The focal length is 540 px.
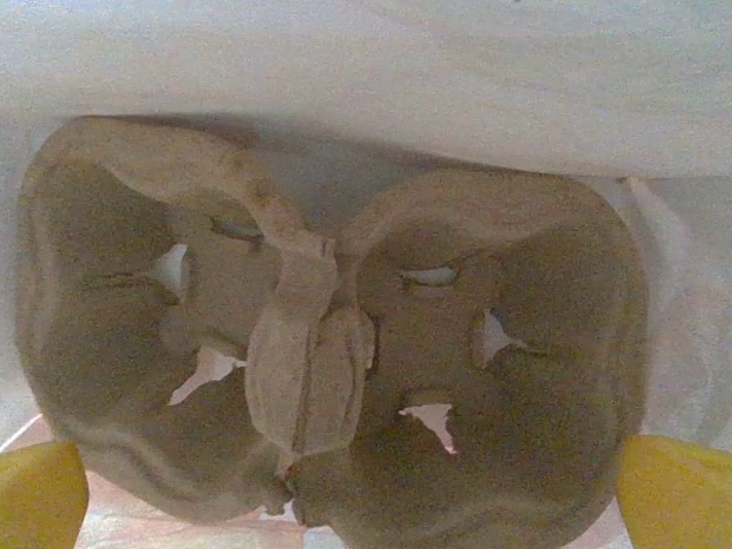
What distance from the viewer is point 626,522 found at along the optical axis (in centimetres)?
9.5

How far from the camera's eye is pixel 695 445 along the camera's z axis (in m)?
0.088

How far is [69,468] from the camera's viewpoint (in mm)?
89

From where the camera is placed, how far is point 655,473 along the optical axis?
86mm

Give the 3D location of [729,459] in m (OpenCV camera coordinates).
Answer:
(0.055, 0.028, 0.083)

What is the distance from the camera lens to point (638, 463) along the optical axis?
0.297 feet

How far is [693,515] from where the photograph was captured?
0.253 feet

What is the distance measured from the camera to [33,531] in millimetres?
79

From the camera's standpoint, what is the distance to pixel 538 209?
131 millimetres

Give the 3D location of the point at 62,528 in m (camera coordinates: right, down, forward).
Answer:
(-0.050, 0.042, 0.087)
